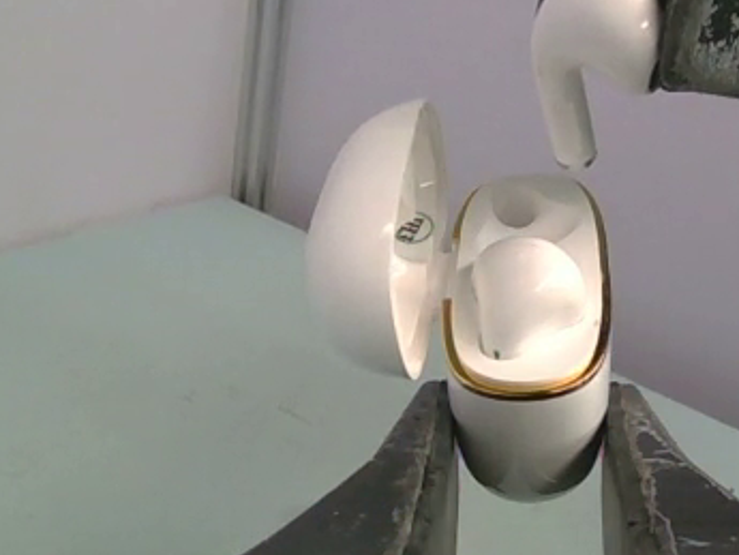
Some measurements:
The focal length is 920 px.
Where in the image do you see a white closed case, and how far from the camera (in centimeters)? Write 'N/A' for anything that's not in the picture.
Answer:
N/A
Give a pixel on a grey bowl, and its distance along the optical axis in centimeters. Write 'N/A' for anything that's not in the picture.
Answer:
N/A
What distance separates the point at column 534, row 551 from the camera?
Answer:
Approx. 56.1 cm
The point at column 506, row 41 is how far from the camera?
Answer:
Approx. 81.0 cm
